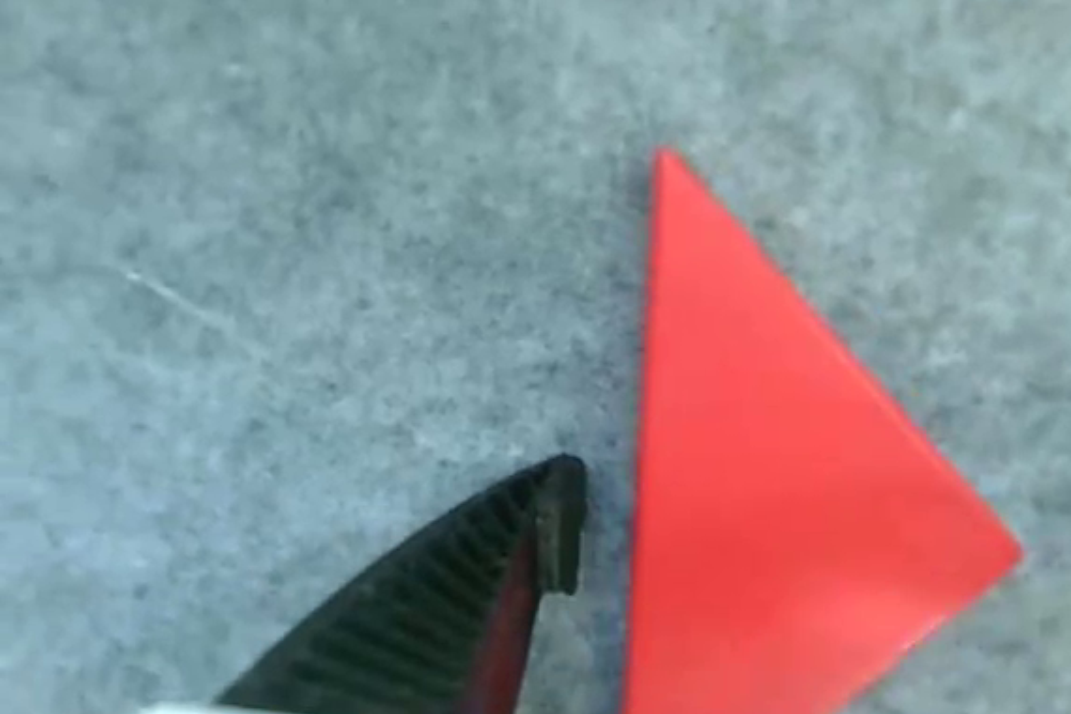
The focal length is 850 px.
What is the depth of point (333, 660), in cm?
8.3
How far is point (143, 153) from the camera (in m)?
0.117
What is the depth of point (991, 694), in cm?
11.4
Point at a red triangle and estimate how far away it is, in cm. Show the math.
Position in the image: (810, 536)
Opposite edges: (641, 456), (959, 475)
Apparent size = sqrt((959 - 641)^2 + (475 - 456)^2) = 319 px
Actual size ≈ 4.0 cm
Depth = focal length * actual size / apparent size = 850 * 4.0 / 319 = 10.7 cm
